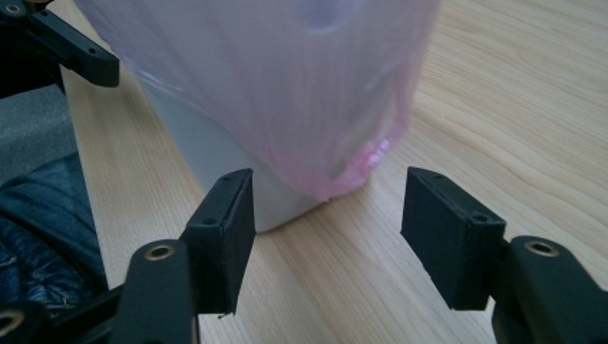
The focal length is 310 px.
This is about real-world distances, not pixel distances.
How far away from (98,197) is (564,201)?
0.280 metres

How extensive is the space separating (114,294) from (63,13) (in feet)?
1.475

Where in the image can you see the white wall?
[217, 159]

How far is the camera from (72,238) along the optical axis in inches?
10.30

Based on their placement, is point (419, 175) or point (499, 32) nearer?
point (419, 175)

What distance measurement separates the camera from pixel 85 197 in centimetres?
29.0

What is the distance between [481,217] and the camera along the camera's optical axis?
73 millimetres

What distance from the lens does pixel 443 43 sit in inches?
11.47

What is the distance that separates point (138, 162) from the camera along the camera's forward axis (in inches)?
8.40

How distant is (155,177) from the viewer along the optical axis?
205 mm

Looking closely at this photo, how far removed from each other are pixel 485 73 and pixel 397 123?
0.356 ft

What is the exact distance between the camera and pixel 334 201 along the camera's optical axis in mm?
186

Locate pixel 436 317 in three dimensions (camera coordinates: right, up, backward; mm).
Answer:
(62, -67, -143)

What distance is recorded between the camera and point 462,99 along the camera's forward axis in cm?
23.8

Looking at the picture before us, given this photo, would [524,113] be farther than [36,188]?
No

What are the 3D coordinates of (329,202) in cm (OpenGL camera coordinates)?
(1.6, -1.8, -18.5)

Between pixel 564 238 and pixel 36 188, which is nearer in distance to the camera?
pixel 564 238

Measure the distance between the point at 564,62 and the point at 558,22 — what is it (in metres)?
0.075
